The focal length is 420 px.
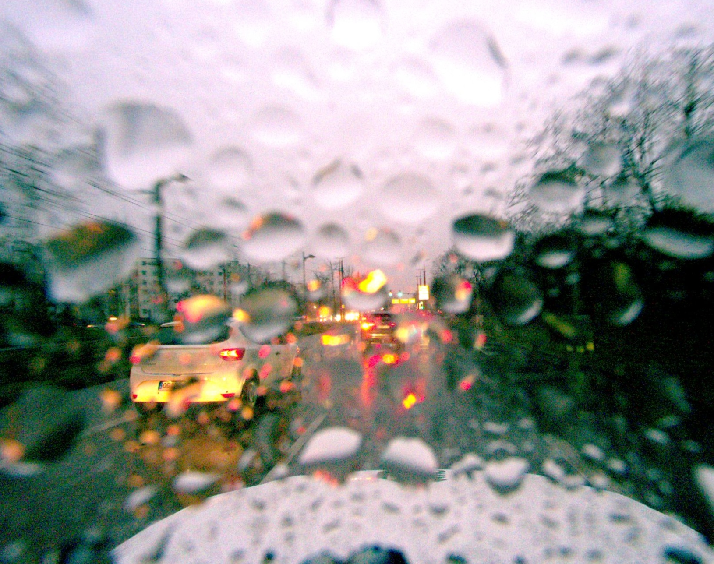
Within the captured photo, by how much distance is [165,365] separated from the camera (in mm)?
5782

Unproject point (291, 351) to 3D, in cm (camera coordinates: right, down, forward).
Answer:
(-128, 143, 891)

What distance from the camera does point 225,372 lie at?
5960mm

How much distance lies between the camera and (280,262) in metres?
30.1

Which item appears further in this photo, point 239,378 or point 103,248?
point 103,248

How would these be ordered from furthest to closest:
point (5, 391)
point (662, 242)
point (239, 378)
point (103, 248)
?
point (103, 248) > point (662, 242) > point (5, 391) > point (239, 378)

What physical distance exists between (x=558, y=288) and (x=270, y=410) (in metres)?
25.1

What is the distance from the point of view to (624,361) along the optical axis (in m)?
10.00

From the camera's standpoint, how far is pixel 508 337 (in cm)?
2146

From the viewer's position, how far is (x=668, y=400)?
6.38 meters

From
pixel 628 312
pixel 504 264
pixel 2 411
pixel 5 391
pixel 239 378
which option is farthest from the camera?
pixel 504 264

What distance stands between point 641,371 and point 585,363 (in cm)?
196

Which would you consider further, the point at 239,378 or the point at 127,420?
the point at 239,378

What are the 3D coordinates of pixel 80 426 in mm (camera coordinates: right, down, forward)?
(-3408, 1806, 5667)

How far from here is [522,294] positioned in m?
35.8

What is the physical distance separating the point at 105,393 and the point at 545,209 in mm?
16633

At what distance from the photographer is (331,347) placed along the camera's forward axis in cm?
1691

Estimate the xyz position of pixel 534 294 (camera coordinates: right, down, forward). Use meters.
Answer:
(14.82, 1.04, 33.72)

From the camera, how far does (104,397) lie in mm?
5869

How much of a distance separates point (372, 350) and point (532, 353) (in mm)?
6155

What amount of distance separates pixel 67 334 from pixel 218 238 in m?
31.3

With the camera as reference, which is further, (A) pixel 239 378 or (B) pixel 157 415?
(A) pixel 239 378

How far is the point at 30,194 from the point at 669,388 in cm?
1368
